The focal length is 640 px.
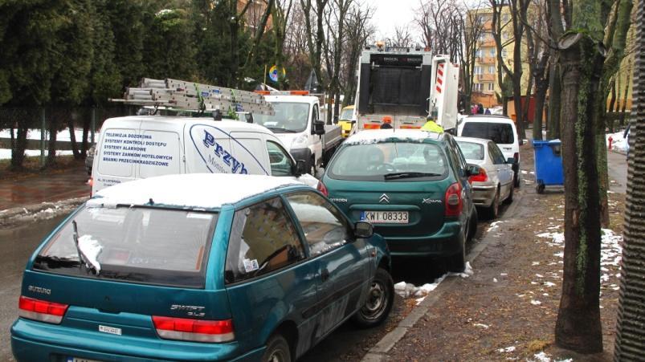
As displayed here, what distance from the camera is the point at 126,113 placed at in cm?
2394

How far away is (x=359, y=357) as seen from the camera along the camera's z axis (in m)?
5.52

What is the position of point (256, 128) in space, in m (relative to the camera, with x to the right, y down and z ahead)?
(-0.93, -0.74, 9.08)

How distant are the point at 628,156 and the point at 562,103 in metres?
0.70

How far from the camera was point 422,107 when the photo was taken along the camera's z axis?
1694cm

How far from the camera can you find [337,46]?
3675cm

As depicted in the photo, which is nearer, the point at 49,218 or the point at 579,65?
the point at 579,65

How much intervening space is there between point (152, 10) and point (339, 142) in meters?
8.22

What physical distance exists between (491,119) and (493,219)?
6.39 meters

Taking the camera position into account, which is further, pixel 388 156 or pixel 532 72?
pixel 532 72

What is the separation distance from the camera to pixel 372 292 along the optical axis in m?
6.12

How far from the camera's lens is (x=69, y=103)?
64.5 ft

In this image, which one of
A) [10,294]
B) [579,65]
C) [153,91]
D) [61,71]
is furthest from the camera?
[61,71]

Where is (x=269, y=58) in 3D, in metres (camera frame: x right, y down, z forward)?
(-3.01, -6.98, 36.44)

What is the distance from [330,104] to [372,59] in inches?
480

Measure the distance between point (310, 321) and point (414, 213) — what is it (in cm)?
322

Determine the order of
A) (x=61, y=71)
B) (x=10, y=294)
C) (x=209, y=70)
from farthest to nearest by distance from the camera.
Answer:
(x=209, y=70), (x=61, y=71), (x=10, y=294)

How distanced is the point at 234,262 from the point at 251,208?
0.49 metres

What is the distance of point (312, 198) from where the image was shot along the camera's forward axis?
5.26 metres

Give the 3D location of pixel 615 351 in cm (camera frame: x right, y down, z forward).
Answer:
(198, 116, 434)

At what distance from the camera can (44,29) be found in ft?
50.1

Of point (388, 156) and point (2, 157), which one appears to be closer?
point (388, 156)

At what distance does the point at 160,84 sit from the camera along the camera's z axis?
911 centimetres
